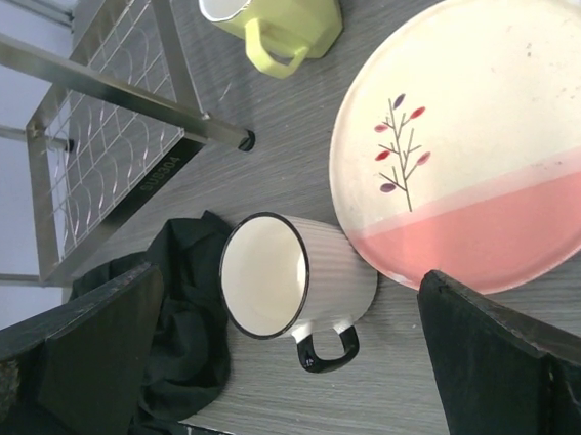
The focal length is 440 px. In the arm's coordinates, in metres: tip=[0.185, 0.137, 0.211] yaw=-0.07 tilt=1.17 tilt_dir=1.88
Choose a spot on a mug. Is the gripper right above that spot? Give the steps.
Mug: at (285, 249)
Spot straight below the gripper: (488, 286)
Gap right in the picture: about -0.133 m
Gap up in the picture: about 0.030 m
Picture right, in the arm's axes = (cos(yaw), sin(yaw)) = (cos(-0.07), sin(-0.07)) = (0.998, -0.070)
Picture up, in the arm's axes = (-sin(yaw), cos(yaw)) = (0.070, 0.998)
Move = gap right * picture right + gap up * picture up = -0.133 * (0.998, -0.070) + 0.030 * (0.070, 0.998) = (-0.131, 0.039) m
Goal = tip + move = (0.185, 0.137) + (-0.131, 0.039) = (0.054, 0.176) m
Length of the move = sqrt((-0.131)^2 + 0.039^2) = 0.137 m
Lined up (within 0.02 m)? 0.137 >= 0.02, so no
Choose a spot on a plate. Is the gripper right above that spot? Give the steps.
Plate: at (488, 149)
Spot straight below the gripper: (488, 286)
Gap right in the picture: about 0.014 m
Gap up in the picture: about 0.086 m
Picture right, in the arm's axes = (cos(yaw), sin(yaw)) = (cos(-0.07), sin(-0.07)) = (0.998, -0.070)
Picture up, in the arm's axes = (-sin(yaw), cos(yaw)) = (0.070, 0.998)
Move = gap right * picture right + gap up * picture up = 0.014 * (0.998, -0.070) + 0.086 * (0.070, 0.998) = (0.020, 0.085) m
Goal = tip + move = (0.185, 0.137) + (0.020, 0.085) = (0.205, 0.222) m
Length of the move = sqrt(0.020^2 + 0.085^2) = 0.087 m
Lined up (within 0.02 m)? 0.087 >= 0.02, so no
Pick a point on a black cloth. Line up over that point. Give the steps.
Black cloth: at (185, 377)
Spot straight below the gripper: (488, 286)
Gap right in the picture: about -0.265 m
Gap up in the picture: about -0.084 m
Picture right, in the arm's axes = (cos(yaw), sin(yaw)) = (cos(-0.07), sin(-0.07)) = (0.998, -0.070)
Picture up, in the arm's axes = (-sin(yaw), cos(yaw)) = (0.070, 0.998)
Move = gap right * picture right + gap up * picture up = -0.265 * (0.998, -0.070) + (-0.084) * (0.070, 0.998) = (-0.270, -0.065) m
Goal = tip + move = (0.185, 0.137) + (-0.270, -0.065) = (-0.085, 0.072) m
Length of the move = sqrt((-0.270)^2 + (-0.065)^2) = 0.278 m
Lined up before the move (within 0.02 m)? 0.278 >= 0.02, so no
